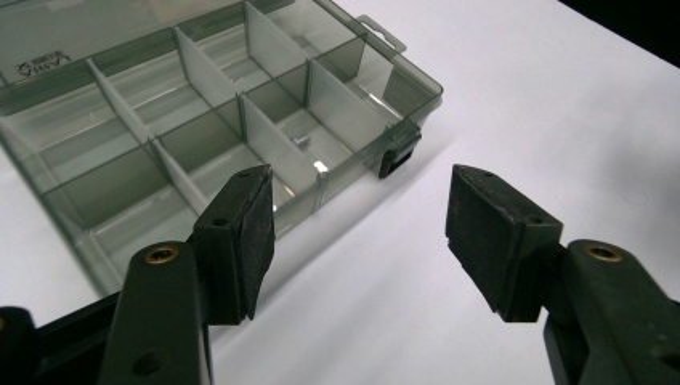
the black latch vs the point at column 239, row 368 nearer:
point at column 239, row 368
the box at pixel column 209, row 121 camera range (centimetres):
17
